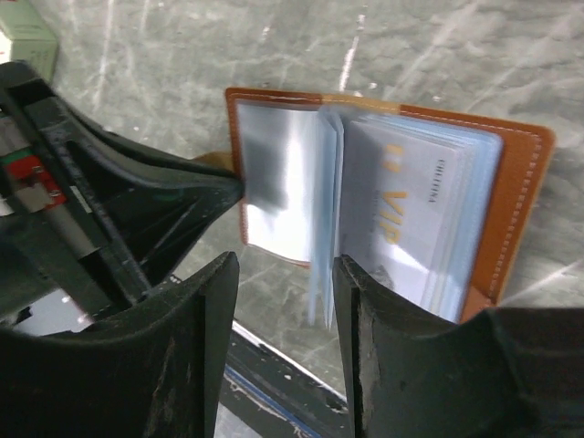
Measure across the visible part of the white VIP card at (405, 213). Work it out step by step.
Real size ≈ 5.3 cm
Edges: (342, 190), (444, 228)
Apparent size = sqrt((444 - 342)^2 + (228 - 190)^2) = 109 px
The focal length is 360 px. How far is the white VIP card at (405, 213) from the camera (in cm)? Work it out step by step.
Distance = focal length * real size / apparent size = 360 * 5.3 / 109 = 17.5 cm
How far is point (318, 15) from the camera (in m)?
0.165
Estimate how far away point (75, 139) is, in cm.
11.0
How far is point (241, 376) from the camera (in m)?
0.313
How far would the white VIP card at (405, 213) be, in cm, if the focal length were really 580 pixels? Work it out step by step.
Distance = focal length * real size / apparent size = 580 * 5.3 / 109 = 28.2 cm
